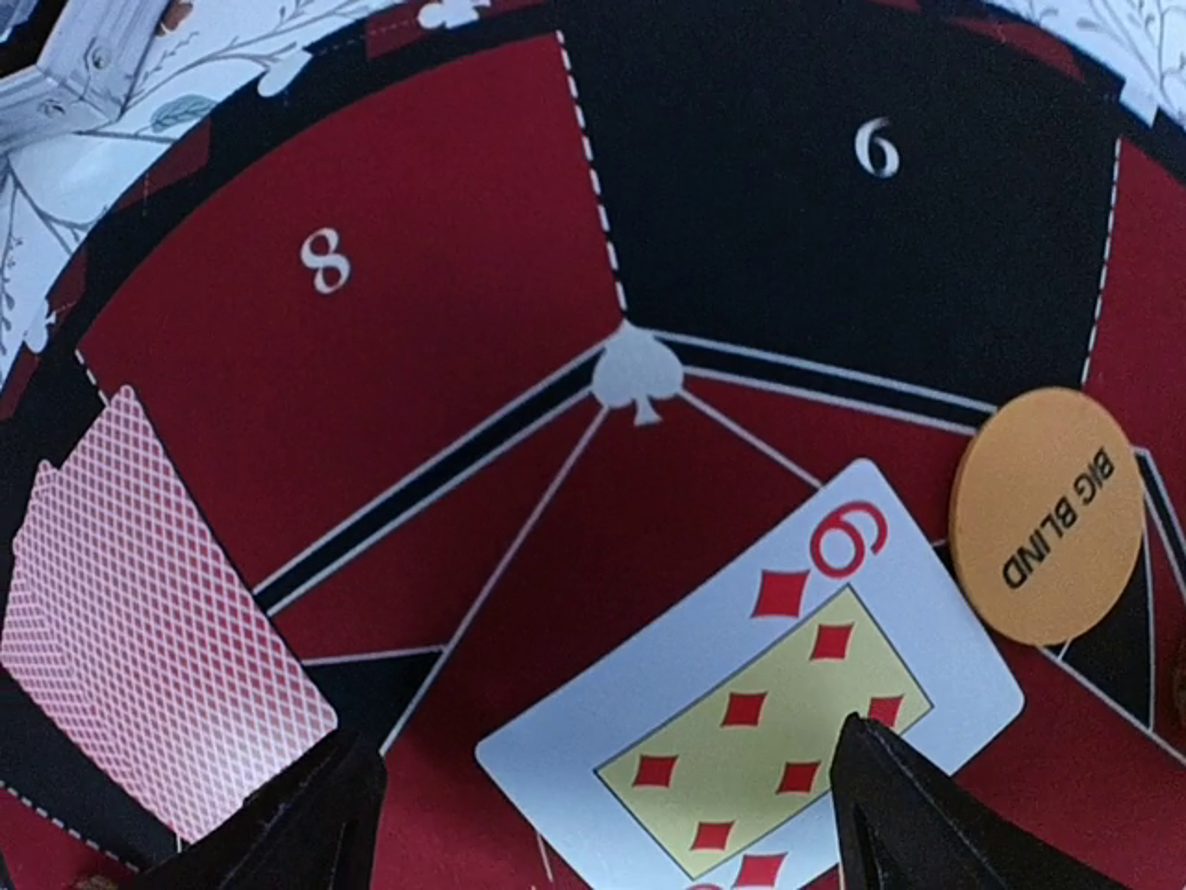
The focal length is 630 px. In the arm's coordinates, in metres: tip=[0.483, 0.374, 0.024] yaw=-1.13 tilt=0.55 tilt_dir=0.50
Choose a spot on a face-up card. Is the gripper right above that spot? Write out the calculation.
Face-up card: at (673, 768)
Where the gripper would land: (606, 746)
Error right in the picture: about 0.011 m
Error up in the picture: about -0.004 m
Picture right, in the arm's axes = (cos(yaw), sin(yaw)) = (cos(-1.13), sin(-1.13)) = (0.427, -0.904)
Picture up, in the arm's axes = (-sin(yaw), cos(yaw)) = (0.904, 0.427)
Move = error right * picture right + error up * picture up = 0.011 * (0.427, -0.904) + (-0.004) * (0.904, 0.427) = (0.001, -0.012) m
Target = tip + move = (0.483, 0.374) + (0.001, -0.012) = (0.484, 0.362) m
Distance to move = sqrt(0.001^2 + (-0.012)^2) = 0.012 m
Lined up (within 0.02 m)? 0.012 < 0.02, so yes
